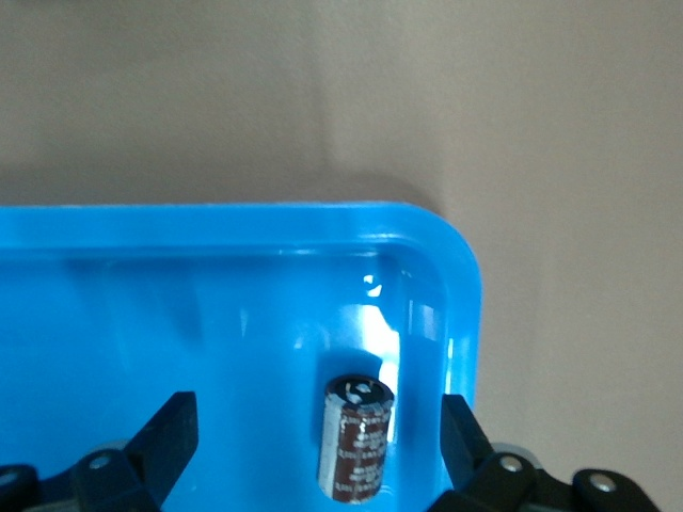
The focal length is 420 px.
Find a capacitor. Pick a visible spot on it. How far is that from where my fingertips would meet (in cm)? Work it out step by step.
Where the fingertips would meet: pixel (318, 416), depth ≈ 16.4 cm
Capacitor: pixel (359, 437), depth ≈ 16.7 cm
Forward = object depth - fingertip depth = 16.7 - 16.4 = 0.3 cm
Right of the fingertips ≈ 1.6 cm
Down from the fingertips ≈ 1.0 cm
Straight-line distance = sqrt(forward^2 + right^2 + down^2) = sqrt(0.3^2 + 1.6^2 + 1.0^2) = 1.9 cm
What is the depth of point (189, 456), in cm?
14.4
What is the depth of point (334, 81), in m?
0.16
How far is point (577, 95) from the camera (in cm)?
17.1
